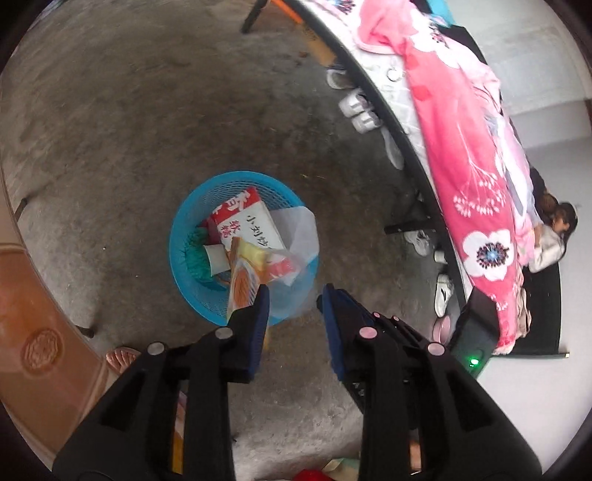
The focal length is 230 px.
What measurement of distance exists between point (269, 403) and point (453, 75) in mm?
1045

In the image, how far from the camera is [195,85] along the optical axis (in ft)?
1.697

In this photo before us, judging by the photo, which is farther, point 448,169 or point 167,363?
point 448,169

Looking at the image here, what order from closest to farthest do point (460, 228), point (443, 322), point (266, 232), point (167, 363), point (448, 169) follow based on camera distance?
1. point (167, 363)
2. point (266, 232)
3. point (448, 169)
4. point (460, 228)
5. point (443, 322)

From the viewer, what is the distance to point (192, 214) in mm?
334

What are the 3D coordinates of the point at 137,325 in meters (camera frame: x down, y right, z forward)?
(0.209, -0.374, 0.402)

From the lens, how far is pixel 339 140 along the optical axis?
81.5cm

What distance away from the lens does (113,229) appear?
39.2cm

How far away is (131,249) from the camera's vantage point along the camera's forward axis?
41.4 cm

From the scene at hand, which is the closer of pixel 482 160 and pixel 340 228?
pixel 482 160

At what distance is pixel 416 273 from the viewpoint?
1.041 meters

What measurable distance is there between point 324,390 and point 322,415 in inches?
5.02

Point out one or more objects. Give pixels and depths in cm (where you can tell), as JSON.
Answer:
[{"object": "clear bag", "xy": [300, 229]}, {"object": "yellow snack packet", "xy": [244, 274]}, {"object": "orange patterned cloth", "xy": [30, 315]}, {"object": "pink blanket", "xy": [463, 148], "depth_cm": 45.9}, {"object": "blue mesh trash basket", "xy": [185, 222]}]

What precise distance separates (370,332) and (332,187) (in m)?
0.724

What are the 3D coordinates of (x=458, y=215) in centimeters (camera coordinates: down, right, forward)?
(-6.5, 51.1, 59.1)

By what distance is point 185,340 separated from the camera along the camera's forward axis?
0.463 meters

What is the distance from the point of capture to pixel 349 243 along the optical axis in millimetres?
783

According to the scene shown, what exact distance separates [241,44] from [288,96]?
0.995 ft
